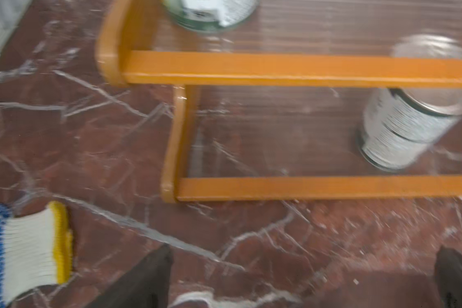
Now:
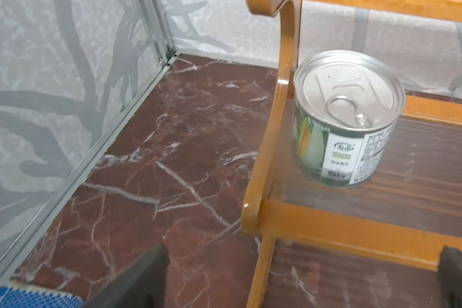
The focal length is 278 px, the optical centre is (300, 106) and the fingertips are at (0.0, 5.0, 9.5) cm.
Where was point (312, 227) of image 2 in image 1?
[183, 67]
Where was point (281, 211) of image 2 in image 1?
[148, 57]
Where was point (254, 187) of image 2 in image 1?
[107, 36]
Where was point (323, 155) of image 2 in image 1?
out of view
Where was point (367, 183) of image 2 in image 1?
[245, 25]
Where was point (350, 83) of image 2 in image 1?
out of view
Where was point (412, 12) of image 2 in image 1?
out of view
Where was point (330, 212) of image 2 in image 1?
[202, 52]
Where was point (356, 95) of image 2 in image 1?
out of view
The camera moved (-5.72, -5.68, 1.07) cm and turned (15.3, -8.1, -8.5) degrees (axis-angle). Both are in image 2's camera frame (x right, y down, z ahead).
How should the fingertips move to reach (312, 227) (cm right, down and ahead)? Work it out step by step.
Match in image 1: (183, 67)
Lens distortion: small, but non-square pixels can throw off triangulation
Depth ≈ 17.8 cm
Right of the camera ≈ 0.8 cm
Down from the camera ≈ 7.3 cm
From the fingertips = (right, down, depth) - fingertips = (0.8, 7.3, 17.8) - (0.0, 5.0, 9.5) = (0.8, 2.3, 8.3) cm
Would the fingertips close on that exact spot? no
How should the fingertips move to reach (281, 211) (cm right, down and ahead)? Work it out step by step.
Match in image 1: (148, 57)
Lens distortion: small, but non-square pixels can throw off triangulation
Depth ≈ 18.4 cm
Right of the camera ≈ -1.3 cm
Down from the camera ≈ 6.5 cm
From the fingertips = (right, down, depth) - fingertips = (-1.3, 6.5, 18.4) - (0.0, 5.0, 9.5) = (-1.3, 1.5, 8.9) cm
Would the fingertips close on that exact spot? no
